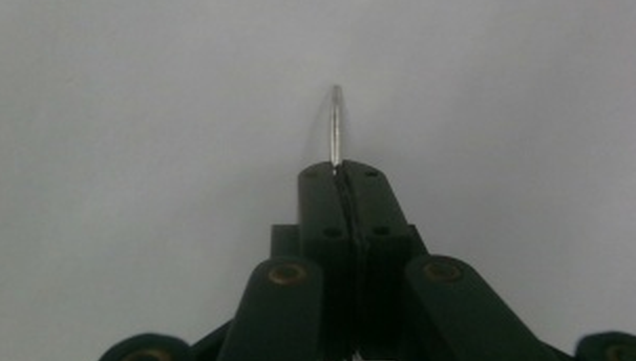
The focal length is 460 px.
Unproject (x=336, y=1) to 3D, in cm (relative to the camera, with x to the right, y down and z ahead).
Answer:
(0.5, -4.8, 12.1)

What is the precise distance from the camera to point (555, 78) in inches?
5.04

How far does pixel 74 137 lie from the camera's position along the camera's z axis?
114 millimetres

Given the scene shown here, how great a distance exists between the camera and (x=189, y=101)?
4.61 inches

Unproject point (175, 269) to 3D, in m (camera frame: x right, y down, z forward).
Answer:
(-0.037, 0.023, 0.116)

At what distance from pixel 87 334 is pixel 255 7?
0.315 feet

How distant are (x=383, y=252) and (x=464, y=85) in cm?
6.7

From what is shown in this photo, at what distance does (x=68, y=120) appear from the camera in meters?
0.114

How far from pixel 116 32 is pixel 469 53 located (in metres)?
0.095

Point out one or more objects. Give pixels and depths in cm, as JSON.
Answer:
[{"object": "thin metal pin", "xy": [334, 126], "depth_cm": 12.1}]

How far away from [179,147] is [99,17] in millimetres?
40

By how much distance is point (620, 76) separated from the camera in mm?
130

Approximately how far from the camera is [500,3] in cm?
12.6

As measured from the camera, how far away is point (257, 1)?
11.9 centimetres

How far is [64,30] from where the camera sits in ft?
0.373
